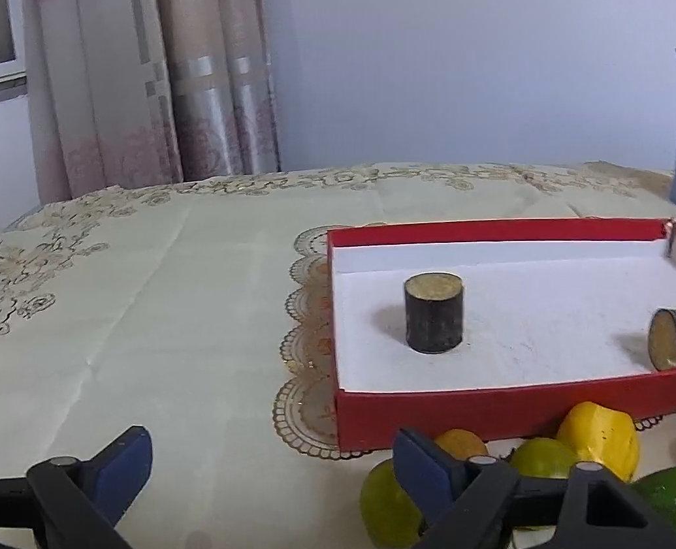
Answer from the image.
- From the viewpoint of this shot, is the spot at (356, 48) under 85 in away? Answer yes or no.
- yes
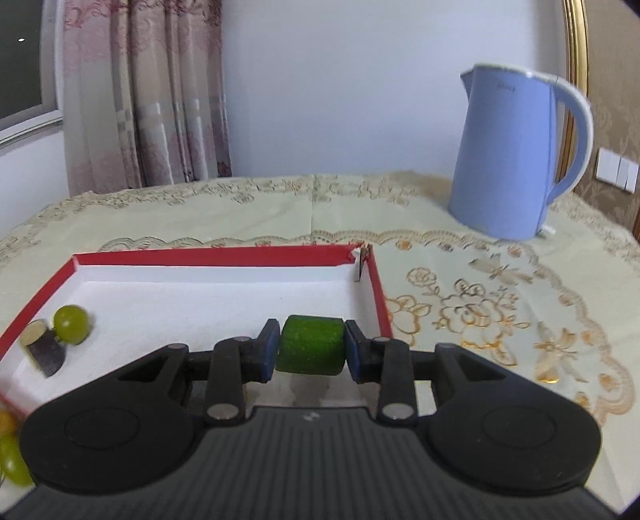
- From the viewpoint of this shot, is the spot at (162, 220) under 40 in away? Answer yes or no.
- yes
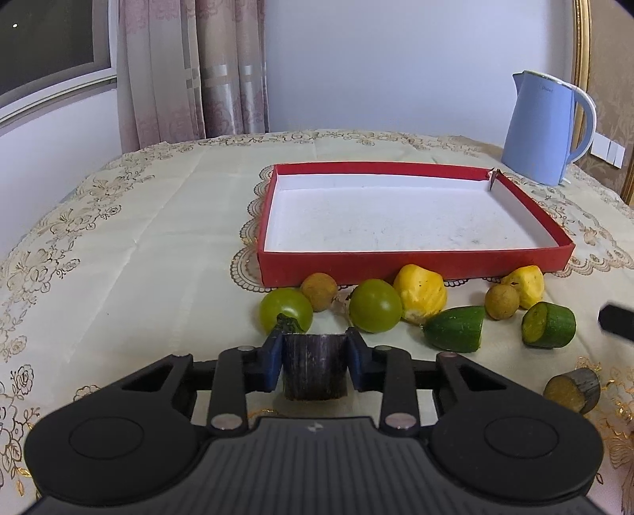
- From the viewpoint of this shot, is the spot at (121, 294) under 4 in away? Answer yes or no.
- no
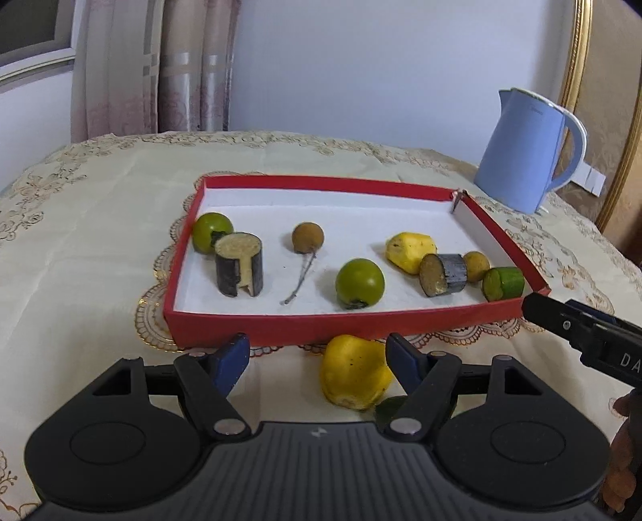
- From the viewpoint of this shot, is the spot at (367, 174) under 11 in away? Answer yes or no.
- no
